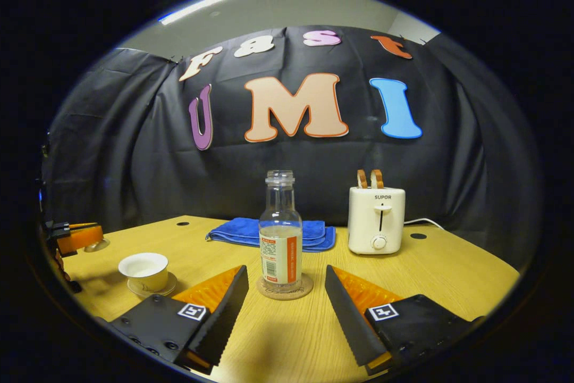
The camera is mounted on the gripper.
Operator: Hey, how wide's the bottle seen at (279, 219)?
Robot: 5 centimetres
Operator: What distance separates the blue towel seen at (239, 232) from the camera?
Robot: 48 centimetres
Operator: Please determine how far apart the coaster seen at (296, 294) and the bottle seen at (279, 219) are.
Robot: 13 centimetres
